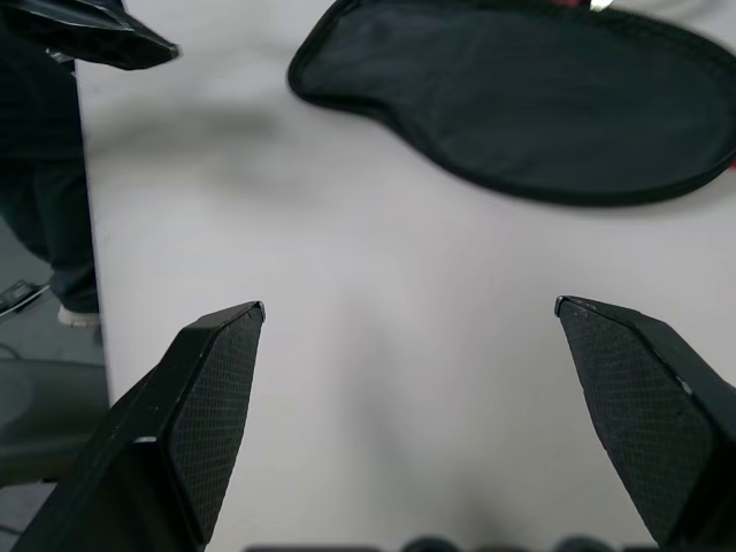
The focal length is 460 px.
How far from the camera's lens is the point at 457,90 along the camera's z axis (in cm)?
26.5

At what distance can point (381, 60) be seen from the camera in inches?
11.66

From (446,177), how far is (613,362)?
157mm

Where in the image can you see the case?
(539, 92)

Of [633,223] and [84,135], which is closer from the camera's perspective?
[633,223]

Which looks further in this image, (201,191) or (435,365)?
(201,191)

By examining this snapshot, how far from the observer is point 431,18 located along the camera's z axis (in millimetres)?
315

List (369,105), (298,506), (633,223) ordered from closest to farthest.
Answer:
(298,506) < (633,223) < (369,105)

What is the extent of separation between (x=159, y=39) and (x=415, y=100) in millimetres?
138

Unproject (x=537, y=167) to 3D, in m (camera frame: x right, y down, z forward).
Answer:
(0.084, -0.052, 0.218)

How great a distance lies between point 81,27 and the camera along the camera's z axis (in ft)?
0.63

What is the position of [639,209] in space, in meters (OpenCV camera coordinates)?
(0.121, -0.029, 0.196)

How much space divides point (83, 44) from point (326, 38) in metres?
0.17

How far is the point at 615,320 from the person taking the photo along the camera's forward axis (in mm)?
81

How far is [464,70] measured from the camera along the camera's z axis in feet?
0.90

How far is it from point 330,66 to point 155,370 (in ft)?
0.91

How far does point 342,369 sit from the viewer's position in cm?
16.9

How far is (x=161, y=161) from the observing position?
0.881 ft
